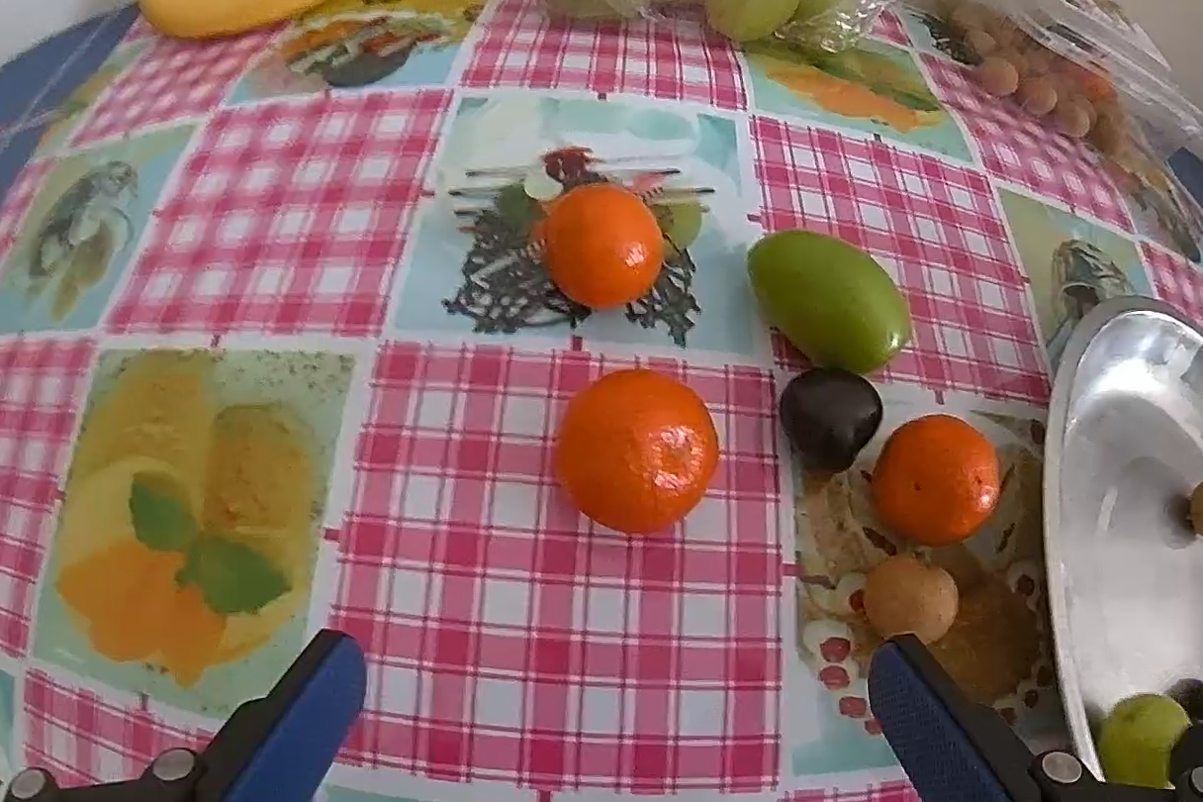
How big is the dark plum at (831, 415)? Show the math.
Actual span ≈ 2.9 cm
Edges: (808, 369), (855, 460)
Span in the image = sqrt((855 - 808)^2 + (460 - 369)^2) = 102 px
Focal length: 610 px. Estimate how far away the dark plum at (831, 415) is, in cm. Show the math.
Distance from the camera = focal length * actual span / span in the image = 610 * 2.9 / 102 = 17.3 cm
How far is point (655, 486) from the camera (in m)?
0.140
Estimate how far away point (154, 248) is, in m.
0.187
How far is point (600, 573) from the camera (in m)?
0.161
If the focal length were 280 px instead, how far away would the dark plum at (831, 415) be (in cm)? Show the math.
Distance from the camera = focal length * actual span / span in the image = 280 * 2.9 / 102 = 8.0 cm
